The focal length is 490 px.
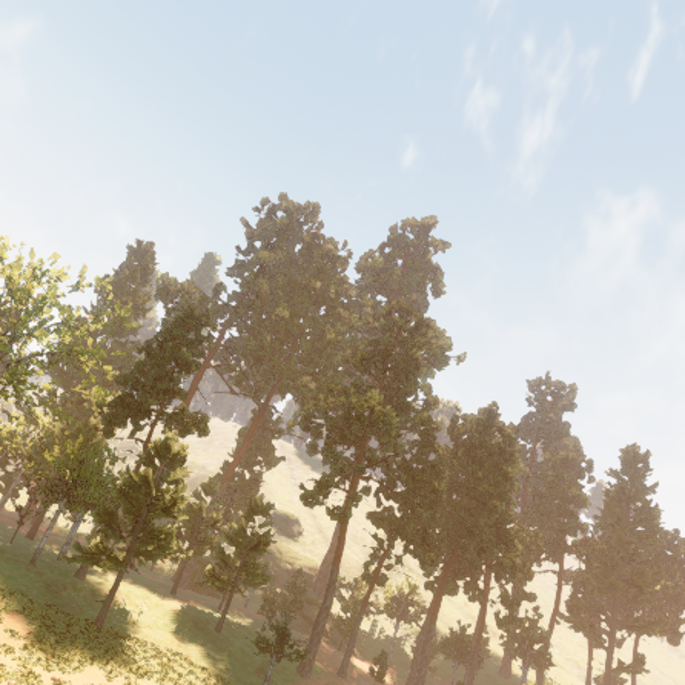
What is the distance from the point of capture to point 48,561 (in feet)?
117

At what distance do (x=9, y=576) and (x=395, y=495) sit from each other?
3293 cm

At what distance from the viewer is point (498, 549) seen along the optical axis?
5061cm

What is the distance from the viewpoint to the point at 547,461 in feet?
242

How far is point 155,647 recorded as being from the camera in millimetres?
30822

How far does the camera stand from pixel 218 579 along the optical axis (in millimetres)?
37279

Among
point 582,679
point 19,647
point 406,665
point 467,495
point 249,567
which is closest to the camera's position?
point 19,647

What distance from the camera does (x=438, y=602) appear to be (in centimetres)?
4822

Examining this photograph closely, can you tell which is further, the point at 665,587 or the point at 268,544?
the point at 665,587

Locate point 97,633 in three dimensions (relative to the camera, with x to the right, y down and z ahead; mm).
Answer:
(-16267, 19312, 29435)

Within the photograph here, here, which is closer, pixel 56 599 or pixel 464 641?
pixel 56 599

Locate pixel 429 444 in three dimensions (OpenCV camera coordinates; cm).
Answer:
(840, 1041, 4996)

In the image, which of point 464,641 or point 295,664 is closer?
point 295,664

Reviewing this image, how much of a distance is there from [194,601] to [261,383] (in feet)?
90.5

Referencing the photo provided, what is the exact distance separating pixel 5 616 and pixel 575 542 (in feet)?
187

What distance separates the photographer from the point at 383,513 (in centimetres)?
5167

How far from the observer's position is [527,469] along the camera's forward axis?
68.3 m

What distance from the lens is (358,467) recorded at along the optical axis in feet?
139

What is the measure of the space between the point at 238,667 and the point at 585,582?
1803 inches

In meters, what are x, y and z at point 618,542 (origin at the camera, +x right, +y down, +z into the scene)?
(32.74, 24.41, 61.75)

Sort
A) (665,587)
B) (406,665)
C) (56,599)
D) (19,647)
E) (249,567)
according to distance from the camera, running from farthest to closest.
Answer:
(665,587) → (406,665) → (249,567) → (56,599) → (19,647)

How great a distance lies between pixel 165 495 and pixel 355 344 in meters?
37.1

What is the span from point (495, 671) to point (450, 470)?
30.0m
